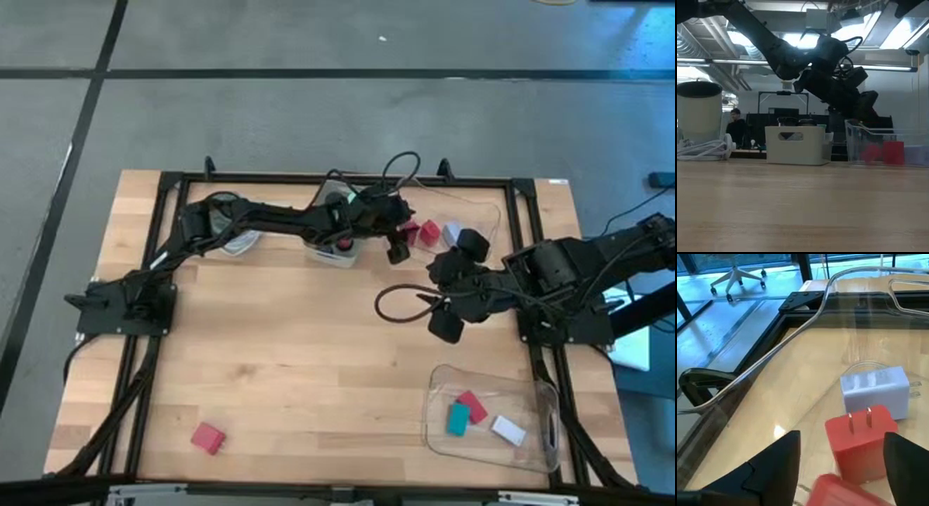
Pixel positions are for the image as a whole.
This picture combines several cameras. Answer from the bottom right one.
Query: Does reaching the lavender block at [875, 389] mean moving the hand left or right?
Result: right
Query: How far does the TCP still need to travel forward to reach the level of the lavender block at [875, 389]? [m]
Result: 0.100 meters
